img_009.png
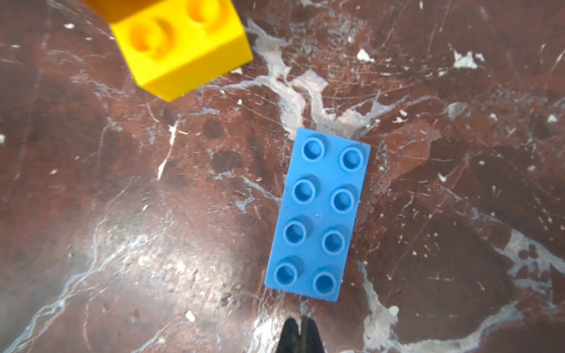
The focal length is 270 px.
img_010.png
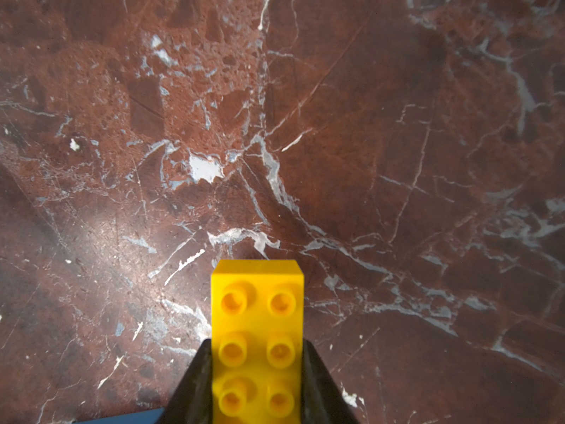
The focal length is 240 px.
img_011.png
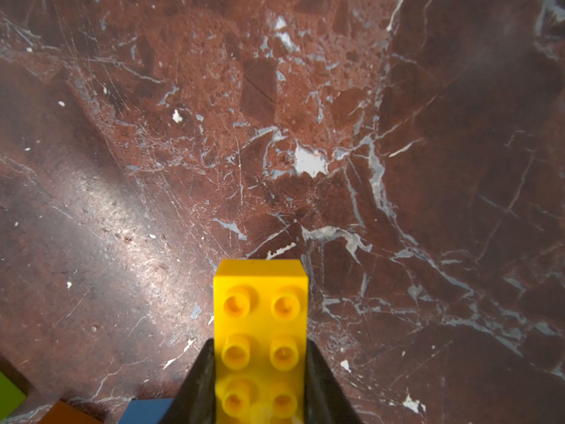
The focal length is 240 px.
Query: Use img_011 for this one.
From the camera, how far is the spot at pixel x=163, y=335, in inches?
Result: 5.5 inches, roughly.
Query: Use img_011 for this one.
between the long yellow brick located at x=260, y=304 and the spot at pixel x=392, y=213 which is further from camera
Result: It's the spot at pixel x=392, y=213.
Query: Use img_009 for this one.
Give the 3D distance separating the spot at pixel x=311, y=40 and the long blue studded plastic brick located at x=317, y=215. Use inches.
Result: It's about 3.1 inches.
